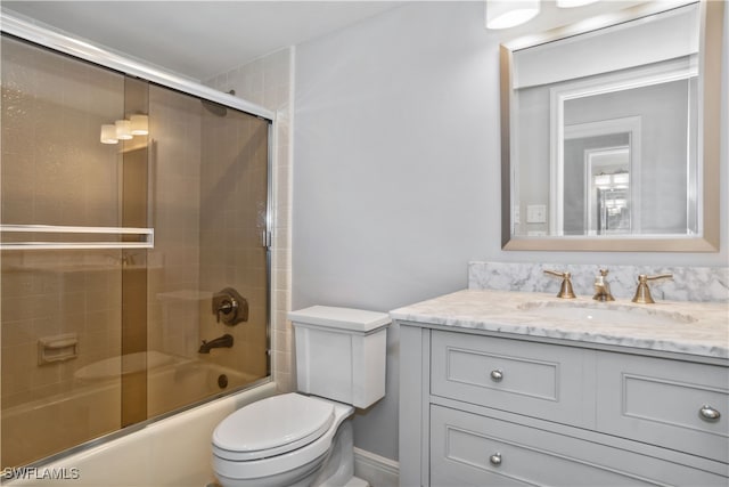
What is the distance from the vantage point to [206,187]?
2.08m

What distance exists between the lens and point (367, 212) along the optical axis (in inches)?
76.2

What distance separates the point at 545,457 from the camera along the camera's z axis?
95 centimetres

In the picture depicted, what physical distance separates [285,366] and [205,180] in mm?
1114

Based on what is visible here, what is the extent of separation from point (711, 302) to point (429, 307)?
0.87m

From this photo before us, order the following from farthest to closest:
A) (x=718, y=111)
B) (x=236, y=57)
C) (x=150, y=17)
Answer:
(x=236, y=57)
(x=150, y=17)
(x=718, y=111)

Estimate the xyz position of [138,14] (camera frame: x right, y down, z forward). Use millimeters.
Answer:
(-1103, -1117, 1915)

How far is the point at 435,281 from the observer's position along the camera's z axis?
5.67ft

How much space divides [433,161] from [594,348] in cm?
106

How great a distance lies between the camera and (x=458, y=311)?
3.66 feet

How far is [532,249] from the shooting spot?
150cm

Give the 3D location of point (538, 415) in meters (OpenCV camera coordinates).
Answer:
(0.42, 0.42, 0.96)

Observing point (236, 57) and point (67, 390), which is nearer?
point (67, 390)

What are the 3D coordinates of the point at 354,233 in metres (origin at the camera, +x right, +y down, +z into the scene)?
(-0.05, -0.05, 1.98)

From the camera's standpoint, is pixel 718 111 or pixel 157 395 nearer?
pixel 718 111

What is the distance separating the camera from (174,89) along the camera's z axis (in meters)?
1.83

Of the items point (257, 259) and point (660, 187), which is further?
point (257, 259)

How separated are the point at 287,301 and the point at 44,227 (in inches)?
45.2

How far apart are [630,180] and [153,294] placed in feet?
6.55

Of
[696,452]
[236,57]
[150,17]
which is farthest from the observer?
[236,57]

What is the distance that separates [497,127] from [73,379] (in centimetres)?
200

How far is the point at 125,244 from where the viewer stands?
1.69m

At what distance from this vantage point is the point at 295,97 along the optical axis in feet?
7.33
